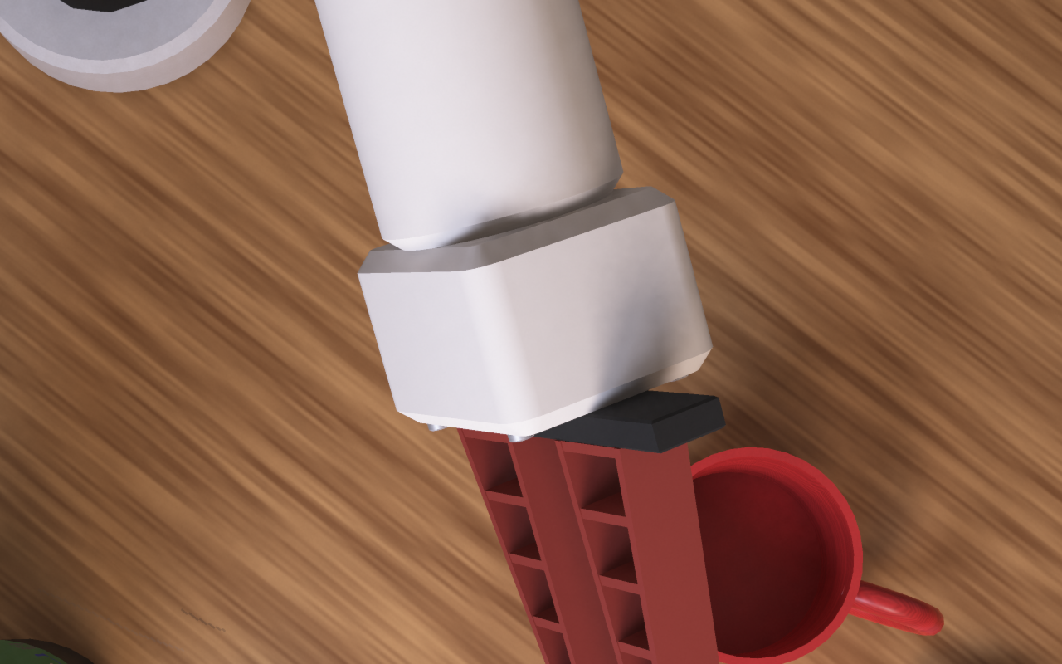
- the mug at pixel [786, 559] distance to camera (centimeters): 75.1
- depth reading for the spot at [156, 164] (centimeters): 77.5
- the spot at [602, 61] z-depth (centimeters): 78.1
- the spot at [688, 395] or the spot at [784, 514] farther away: spot at [784, 514]
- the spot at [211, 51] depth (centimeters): 77.2
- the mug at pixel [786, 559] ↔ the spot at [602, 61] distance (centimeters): 20.3
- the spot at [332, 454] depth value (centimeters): 76.0
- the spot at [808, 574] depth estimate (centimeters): 75.0
